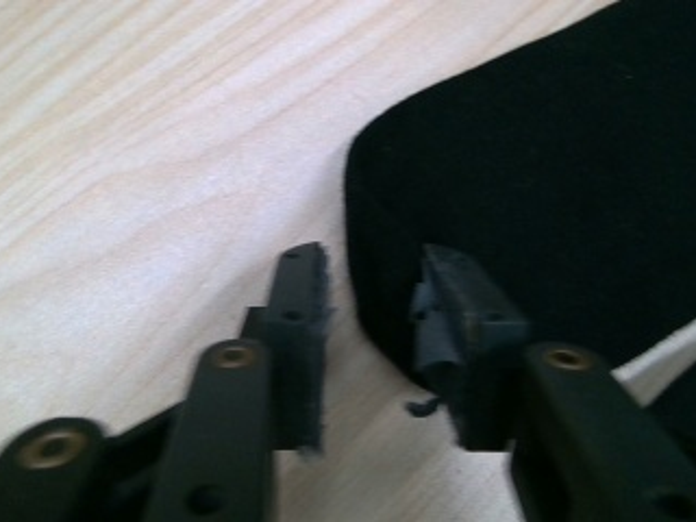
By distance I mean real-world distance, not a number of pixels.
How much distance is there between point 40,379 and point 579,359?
0.363ft

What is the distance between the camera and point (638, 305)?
11.8 cm

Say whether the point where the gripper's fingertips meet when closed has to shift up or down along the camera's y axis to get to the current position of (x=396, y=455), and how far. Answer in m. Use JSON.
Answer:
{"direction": "down", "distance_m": 0.037}

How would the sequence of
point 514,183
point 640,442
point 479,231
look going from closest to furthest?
point 640,442 < point 479,231 < point 514,183

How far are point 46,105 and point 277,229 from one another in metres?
0.071

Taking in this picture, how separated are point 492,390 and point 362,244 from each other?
0.129 ft

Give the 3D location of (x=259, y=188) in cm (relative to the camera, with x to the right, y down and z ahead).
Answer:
(-2.3, -1.9, 11.9)

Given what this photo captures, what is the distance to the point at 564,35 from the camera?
0.136 m

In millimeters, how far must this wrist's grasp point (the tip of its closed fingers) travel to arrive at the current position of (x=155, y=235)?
55

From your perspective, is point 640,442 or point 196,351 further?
point 196,351

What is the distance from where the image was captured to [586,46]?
0.444 ft

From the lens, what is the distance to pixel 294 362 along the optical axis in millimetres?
73

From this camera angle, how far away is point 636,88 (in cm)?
13.3

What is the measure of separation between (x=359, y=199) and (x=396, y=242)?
1.5 cm

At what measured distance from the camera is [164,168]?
119 millimetres

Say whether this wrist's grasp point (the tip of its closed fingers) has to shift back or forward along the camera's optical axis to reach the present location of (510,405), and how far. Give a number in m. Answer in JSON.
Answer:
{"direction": "back", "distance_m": 0.039}

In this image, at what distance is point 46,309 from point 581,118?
0.477 feet

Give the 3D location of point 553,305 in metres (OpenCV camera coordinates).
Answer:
(0.043, 0.009, 0.100)

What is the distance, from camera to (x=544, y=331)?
98mm

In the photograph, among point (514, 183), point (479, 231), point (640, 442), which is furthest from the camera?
point (514, 183)

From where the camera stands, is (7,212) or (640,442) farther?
(7,212)

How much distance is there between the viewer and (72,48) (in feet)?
0.410

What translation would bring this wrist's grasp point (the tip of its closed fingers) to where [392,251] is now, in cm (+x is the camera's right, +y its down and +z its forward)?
(0.3, -0.8, -1.5)

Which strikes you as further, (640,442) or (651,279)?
(651,279)

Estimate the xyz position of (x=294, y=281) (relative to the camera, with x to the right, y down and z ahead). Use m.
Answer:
(-0.010, 0.004, 0.084)

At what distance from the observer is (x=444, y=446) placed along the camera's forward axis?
0.107 m

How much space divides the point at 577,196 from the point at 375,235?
0.199ft
